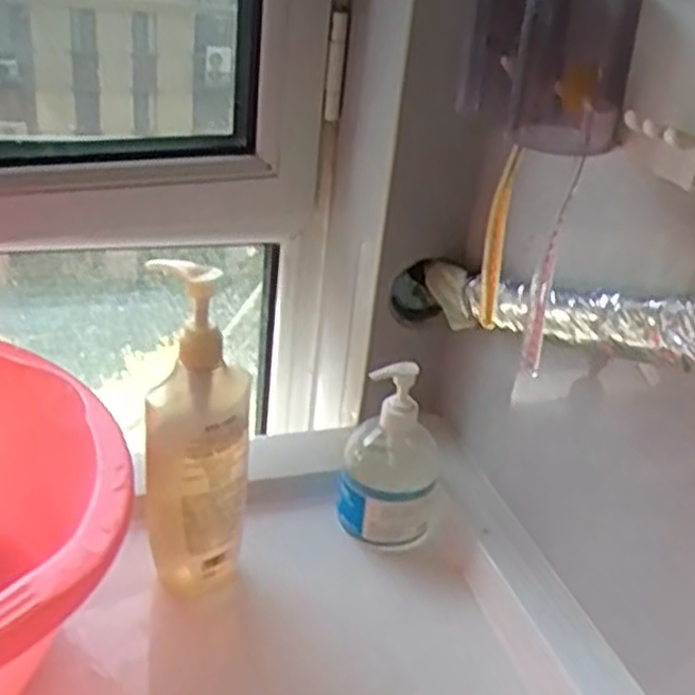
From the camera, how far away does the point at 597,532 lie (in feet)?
2.51

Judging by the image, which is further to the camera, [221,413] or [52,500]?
[52,500]

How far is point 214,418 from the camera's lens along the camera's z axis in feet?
2.01

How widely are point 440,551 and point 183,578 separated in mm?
229

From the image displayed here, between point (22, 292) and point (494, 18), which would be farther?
point (22, 292)

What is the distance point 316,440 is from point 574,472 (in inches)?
9.93

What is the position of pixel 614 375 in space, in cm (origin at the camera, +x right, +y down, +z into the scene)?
(24.7, 2.5, 77.9)

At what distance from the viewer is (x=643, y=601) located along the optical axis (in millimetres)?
739

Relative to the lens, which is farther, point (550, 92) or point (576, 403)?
point (576, 403)

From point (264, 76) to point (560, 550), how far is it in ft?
1.70

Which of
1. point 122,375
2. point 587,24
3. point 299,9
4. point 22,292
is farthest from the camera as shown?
point 122,375

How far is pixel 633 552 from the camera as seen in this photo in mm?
754

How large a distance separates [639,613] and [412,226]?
39.4cm

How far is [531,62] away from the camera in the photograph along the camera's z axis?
17.63 inches

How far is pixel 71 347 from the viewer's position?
38.52 inches

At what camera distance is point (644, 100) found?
0.43 meters

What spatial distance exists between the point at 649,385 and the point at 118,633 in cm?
49.9

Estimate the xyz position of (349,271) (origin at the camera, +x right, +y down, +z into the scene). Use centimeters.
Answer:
(0.2, -8.6, 94.3)

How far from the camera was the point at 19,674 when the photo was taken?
548mm

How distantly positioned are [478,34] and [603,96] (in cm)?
8.3

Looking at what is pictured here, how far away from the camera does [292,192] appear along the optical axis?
34.27 inches

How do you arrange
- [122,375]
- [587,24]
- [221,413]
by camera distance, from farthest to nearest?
[122,375]
[221,413]
[587,24]

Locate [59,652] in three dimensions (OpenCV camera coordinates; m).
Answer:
(-0.203, 0.214, 0.599)
